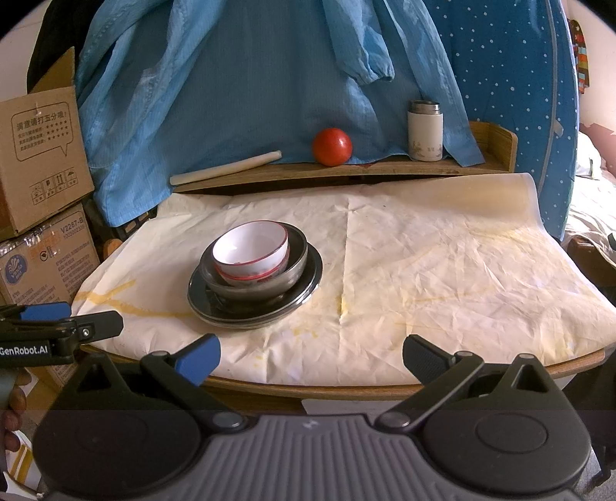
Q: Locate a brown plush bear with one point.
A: There isn't a brown plush bear in this view.
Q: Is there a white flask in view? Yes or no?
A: yes
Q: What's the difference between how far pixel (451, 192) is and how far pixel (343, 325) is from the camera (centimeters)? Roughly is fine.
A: The gap is 16 centimetres.
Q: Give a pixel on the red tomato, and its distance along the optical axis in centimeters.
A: (332, 147), 46 centimetres
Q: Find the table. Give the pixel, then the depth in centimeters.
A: (462, 269), 33 centimetres
